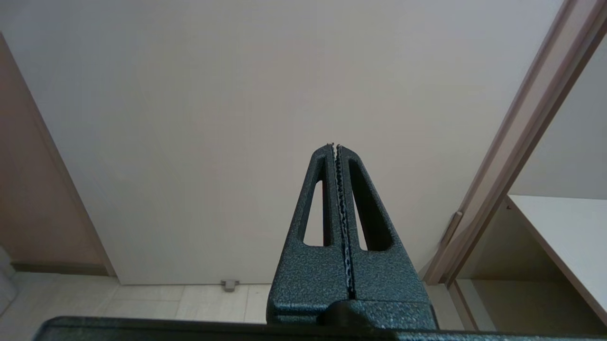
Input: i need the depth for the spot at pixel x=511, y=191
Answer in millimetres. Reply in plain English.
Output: The spot at pixel x=511, y=191 lies at roughly 703 millimetres from the camera.
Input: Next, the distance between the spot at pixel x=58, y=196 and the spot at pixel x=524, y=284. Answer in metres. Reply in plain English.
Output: The direct distance between the spot at pixel x=58, y=196 and the spot at pixel x=524, y=284 works out to 1.331 metres.
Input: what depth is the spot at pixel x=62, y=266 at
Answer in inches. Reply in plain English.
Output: The spot at pixel x=62, y=266 is at a depth of 37.0 inches.
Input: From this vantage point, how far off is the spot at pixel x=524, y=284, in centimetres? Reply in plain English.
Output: In this image, the depth of the spot at pixel x=524, y=284 is roughly 91.7 centimetres.
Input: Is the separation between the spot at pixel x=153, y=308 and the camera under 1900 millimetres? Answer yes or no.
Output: yes
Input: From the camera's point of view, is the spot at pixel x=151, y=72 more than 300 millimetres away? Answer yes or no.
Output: yes
